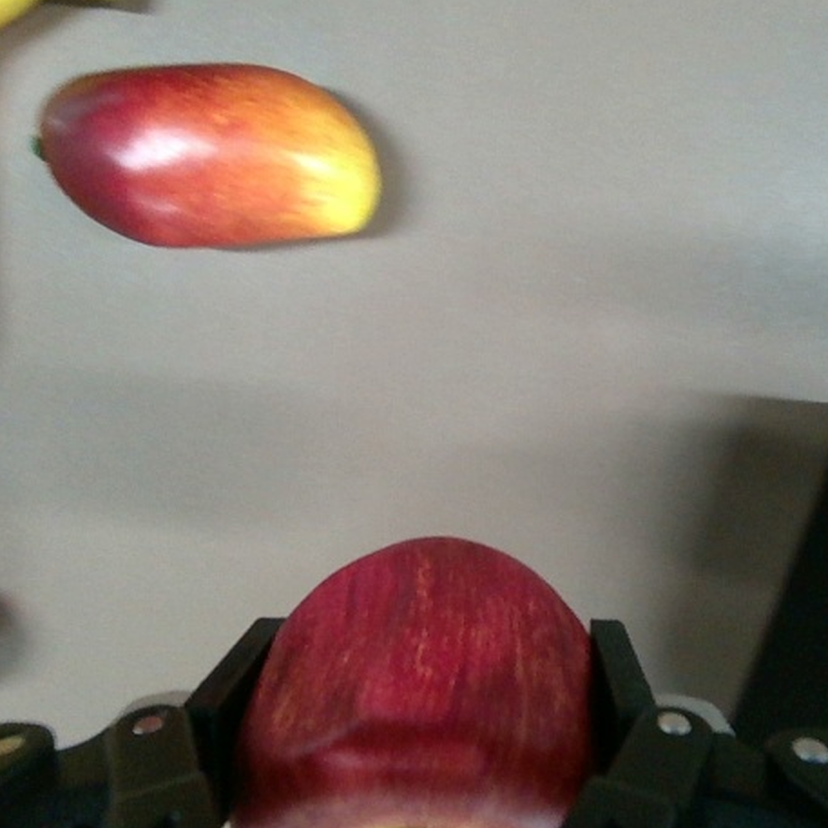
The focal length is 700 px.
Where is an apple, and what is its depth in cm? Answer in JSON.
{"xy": [417, 689], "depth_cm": 10.4}
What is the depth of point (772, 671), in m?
0.327
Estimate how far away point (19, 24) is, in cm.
27.6
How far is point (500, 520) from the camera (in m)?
0.329
